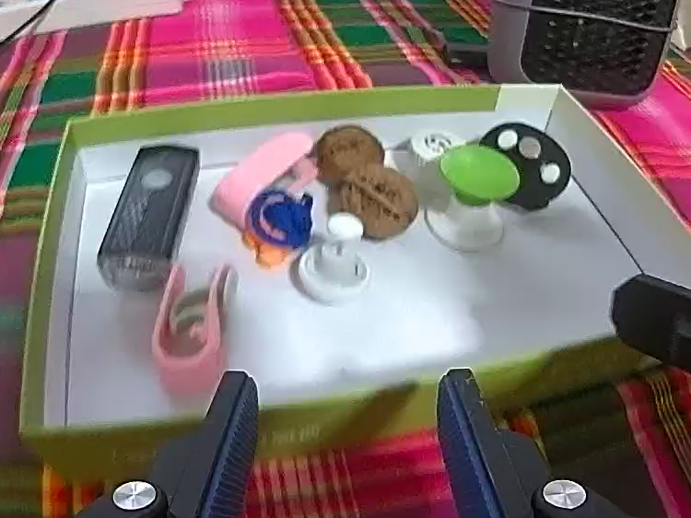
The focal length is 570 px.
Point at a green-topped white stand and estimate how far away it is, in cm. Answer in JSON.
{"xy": [476, 190], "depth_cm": 21.3}
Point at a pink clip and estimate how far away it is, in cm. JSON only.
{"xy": [188, 330], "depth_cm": 17.2}
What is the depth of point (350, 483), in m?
0.157
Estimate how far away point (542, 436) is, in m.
0.170
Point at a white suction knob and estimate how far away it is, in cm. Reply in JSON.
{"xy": [335, 259], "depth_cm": 19.8}
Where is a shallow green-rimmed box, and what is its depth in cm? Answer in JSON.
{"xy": [332, 428], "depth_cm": 15.0}
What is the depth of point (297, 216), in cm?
21.2
